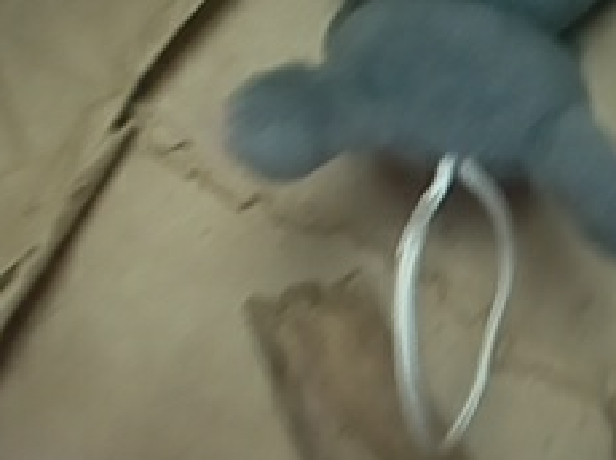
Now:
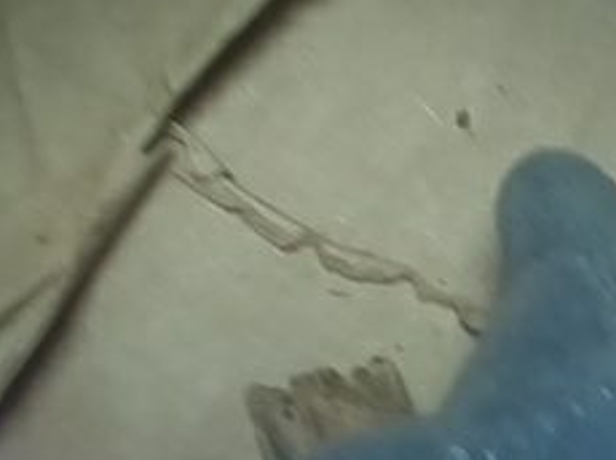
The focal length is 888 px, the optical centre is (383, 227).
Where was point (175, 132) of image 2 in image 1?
[138, 110]
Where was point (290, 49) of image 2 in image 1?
[235, 32]
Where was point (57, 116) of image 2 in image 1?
[35, 99]
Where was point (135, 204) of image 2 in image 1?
[108, 173]
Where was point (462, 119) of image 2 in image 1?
hidden
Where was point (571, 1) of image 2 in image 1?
out of view
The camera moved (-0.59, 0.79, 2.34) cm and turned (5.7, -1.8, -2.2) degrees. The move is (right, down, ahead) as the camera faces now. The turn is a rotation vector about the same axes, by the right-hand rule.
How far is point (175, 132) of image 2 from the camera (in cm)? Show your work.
In image 1: (138, 110)
Lens distortion: small
Without the rotation = (138, 110) rotated by (-5.7, 1.8, 2.2) degrees = (173, 191)
Parallax in y = 191 - 132 = 59 px
Pixels from centre = 191 - 227 = -36 px
Depth = (focal length * move down - pixels from centre * move ahead) / parallax = (888 * 0.79 - (-36) * 2.34) / 59 = (701.52 - (-84.24)) / 59 = 785.76 / 59 = 13.3 cm
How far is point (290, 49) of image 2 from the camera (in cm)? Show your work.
In image 1: (235, 32)
Lens distortion: small
Without the rotation = (235, 32) rotated by (-5.7, 1.8, 2.2) degrees = (272, 119)
Parallax in y = 119 - 49 = 70 px
Pixels from centre = 119 - 227 = -108 px
Depth = (focal length * move down - pixels from centre * move ahead) / parallax = (888 * 0.79 - (-108) * 2.34) / 70 = (701.52 - (-252.72)) / 70 = 954.24 / 70 = 13.6 cm
